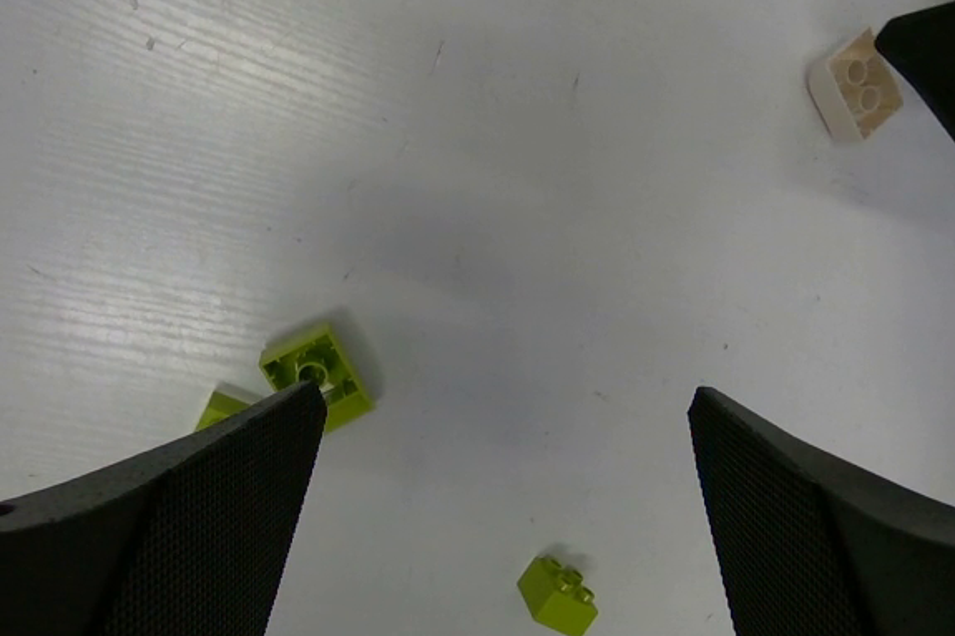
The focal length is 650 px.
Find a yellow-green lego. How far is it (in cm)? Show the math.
Position in the image: (552, 587)
Edges: (523, 573), (593, 620)
Apparent size = sqrt((593 - 523)**2 + (620 - 573)**2) = 84 px
True size ~ 4.4 cm
Depth = focal length * true size / apparent size = 650 * 4.4 / 84 = 34.0 cm
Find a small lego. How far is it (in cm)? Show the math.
Position in the image: (854, 88)
Edges: (835, 51), (874, 130)
Apparent size = sqrt((874 - 835)**2 + (130 - 51)**2) = 88 px
True size ~ 4.6 cm
Depth = focal length * true size / apparent size = 650 * 4.6 / 88 = 34.0 cm
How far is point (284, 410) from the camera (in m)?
0.127
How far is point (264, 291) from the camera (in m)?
0.279
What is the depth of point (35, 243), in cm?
25.0
